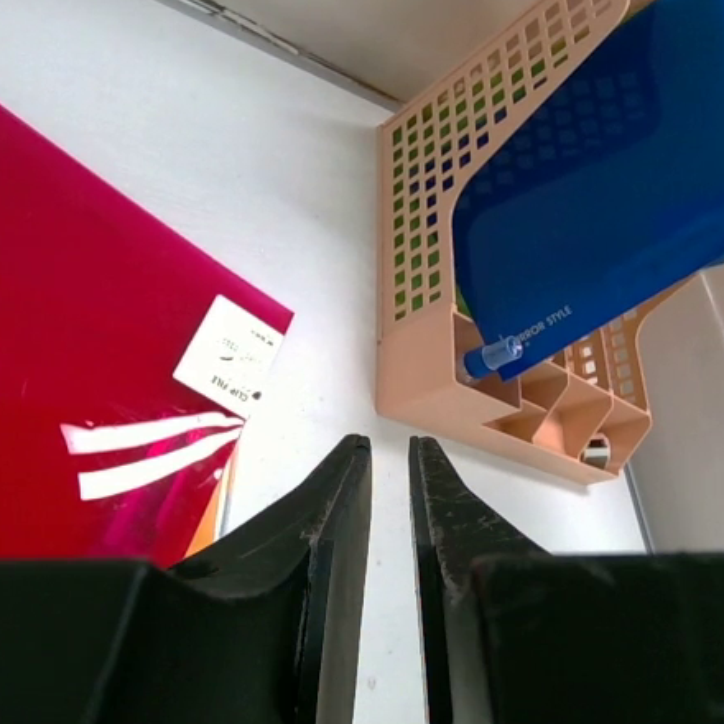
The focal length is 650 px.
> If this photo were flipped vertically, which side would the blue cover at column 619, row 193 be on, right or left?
right
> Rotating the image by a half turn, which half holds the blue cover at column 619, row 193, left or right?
left
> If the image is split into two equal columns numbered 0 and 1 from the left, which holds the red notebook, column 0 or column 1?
column 0
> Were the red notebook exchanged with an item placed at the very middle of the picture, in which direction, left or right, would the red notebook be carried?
right
